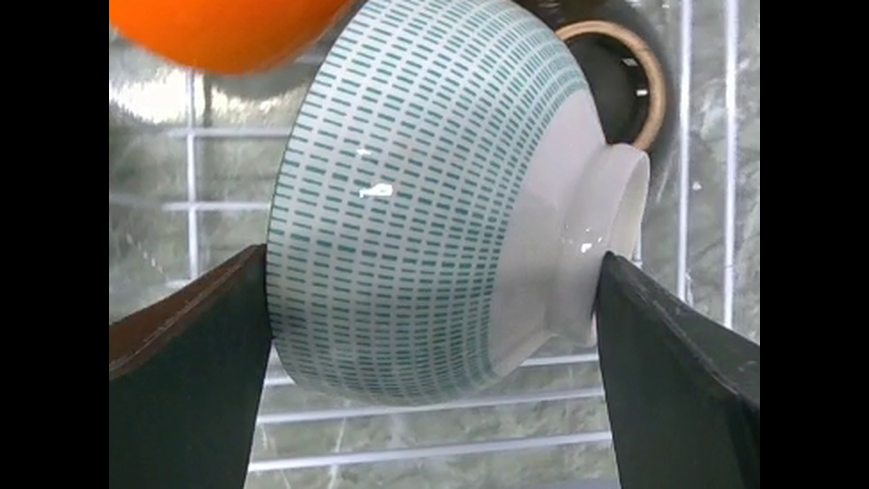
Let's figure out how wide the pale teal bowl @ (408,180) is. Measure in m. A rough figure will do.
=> 0.07 meters
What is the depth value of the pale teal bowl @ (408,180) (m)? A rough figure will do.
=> Estimated at 0.13 meters.
